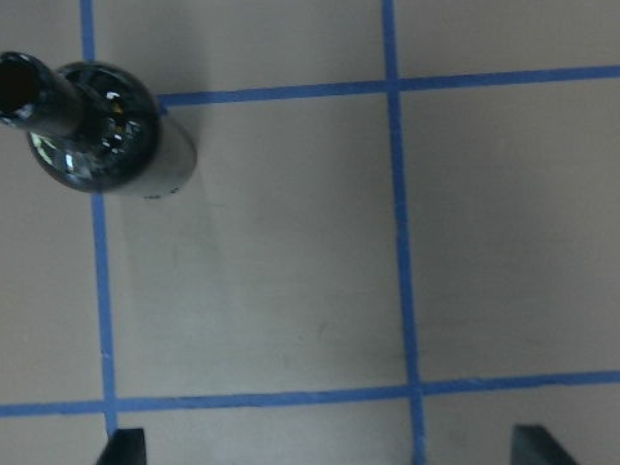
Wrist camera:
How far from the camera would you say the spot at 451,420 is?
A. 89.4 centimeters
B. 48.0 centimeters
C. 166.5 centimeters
B

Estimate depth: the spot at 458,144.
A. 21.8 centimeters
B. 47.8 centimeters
B

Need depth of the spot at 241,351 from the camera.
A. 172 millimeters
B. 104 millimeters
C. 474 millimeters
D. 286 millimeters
C

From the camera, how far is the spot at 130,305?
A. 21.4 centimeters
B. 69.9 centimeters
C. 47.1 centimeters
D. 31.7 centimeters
C

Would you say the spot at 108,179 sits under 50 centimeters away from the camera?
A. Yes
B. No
A

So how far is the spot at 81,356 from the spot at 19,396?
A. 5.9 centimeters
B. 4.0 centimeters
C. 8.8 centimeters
A

